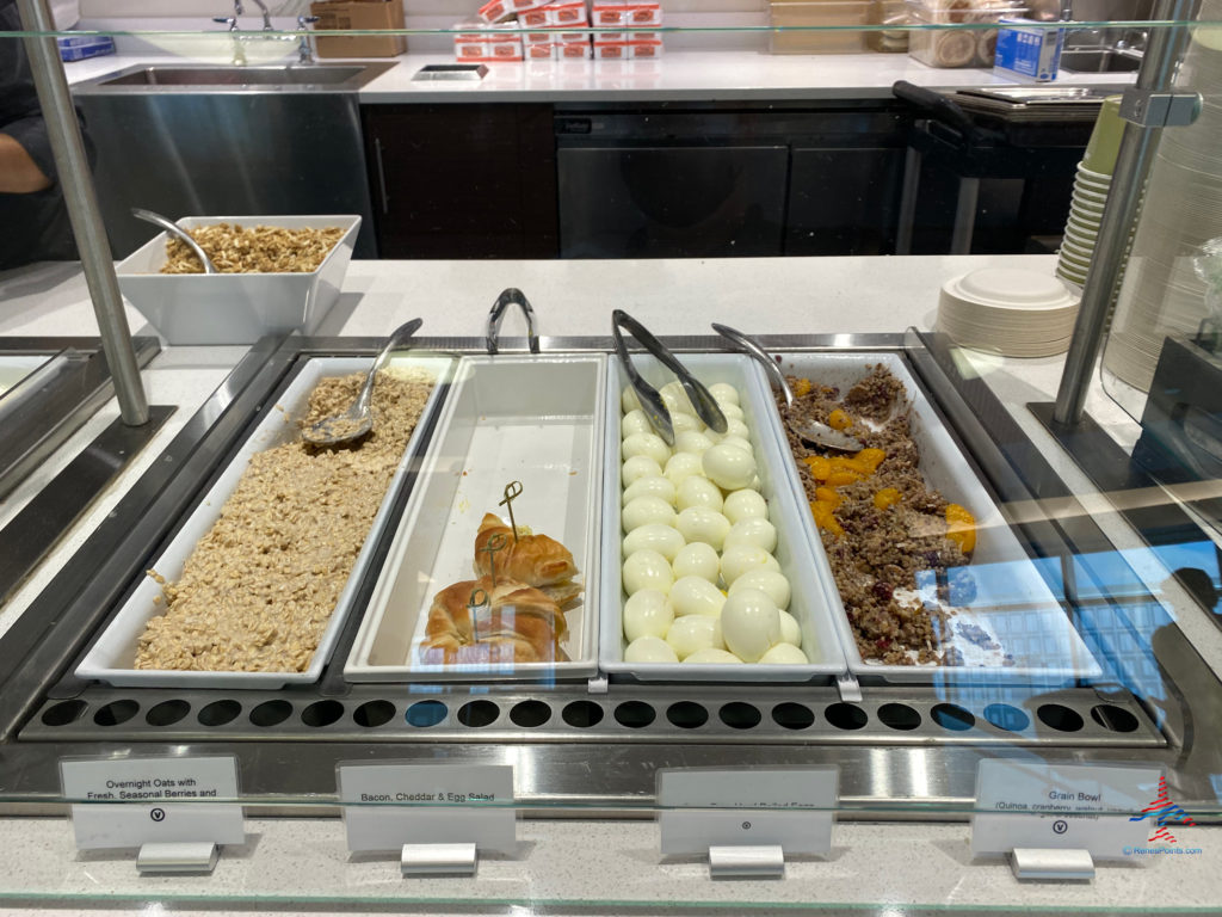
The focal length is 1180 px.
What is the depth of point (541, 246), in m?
1.602
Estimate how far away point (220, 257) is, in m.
1.341
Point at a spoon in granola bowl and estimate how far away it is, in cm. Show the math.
Pixel: (782, 385)
Edges: (715, 321), (843, 451)
Size in pixels = √((843 - 715)² + (451 - 321)²) = 182 px
Real size ≈ 17.3 cm
Depth = focal length × real size / size in pixels = 1180 × 17.3 / 182 = 112.2 cm
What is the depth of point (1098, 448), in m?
1.072
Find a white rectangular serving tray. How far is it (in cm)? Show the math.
Pixel: (208, 510)
Edges: (128, 685), (413, 356)
Size in pixels = √((413 - 128)² + (685 - 356)²) = 435 px
Real size ≈ 34.6 cm
Depth = focal length × real size / size in pixels = 1180 × 34.6 / 435 = 93.9 cm
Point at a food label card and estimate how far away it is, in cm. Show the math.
Pixel: (1062, 806)
Edges: (976, 808), (1150, 806)
Size in pixels = √((1150 - 976)² + (808 - 806)²) = 174 px
Real size ≈ 11.1 cm
Depth = focal length × real size / size in pixels = 1180 × 11.1 / 174 = 75.3 cm
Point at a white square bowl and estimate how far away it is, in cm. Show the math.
Pixel: (235, 293)
Edges: (128, 300), (347, 268)
Size in pixels = √((347 - 128)² + (300 - 268)²) = 221 px
Real size ≈ 24.5 cm
Depth = focal length × real size / size in pixels = 1180 × 24.5 / 221 = 130.8 cm
